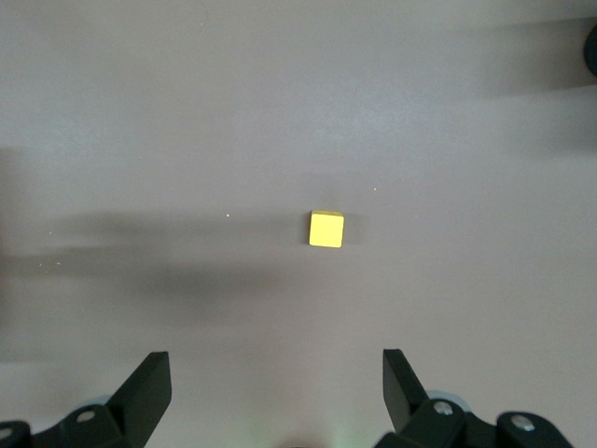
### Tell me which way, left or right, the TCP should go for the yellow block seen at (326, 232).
right

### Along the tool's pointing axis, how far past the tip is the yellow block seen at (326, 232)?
40.1 cm

